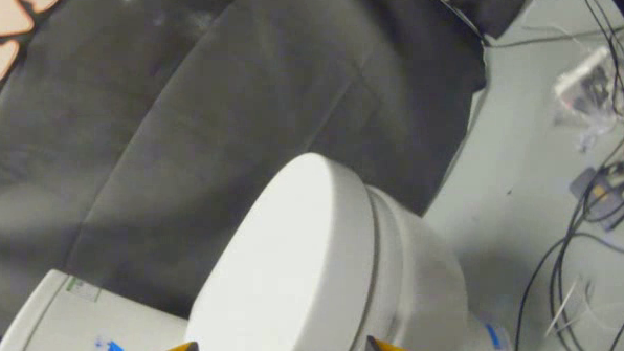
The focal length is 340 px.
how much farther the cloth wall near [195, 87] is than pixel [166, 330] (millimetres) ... 201
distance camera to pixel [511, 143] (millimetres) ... 670
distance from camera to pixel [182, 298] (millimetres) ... 705
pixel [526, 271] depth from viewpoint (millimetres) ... 470
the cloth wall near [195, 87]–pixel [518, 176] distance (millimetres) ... 695
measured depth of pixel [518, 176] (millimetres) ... 604
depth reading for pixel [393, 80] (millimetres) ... 771
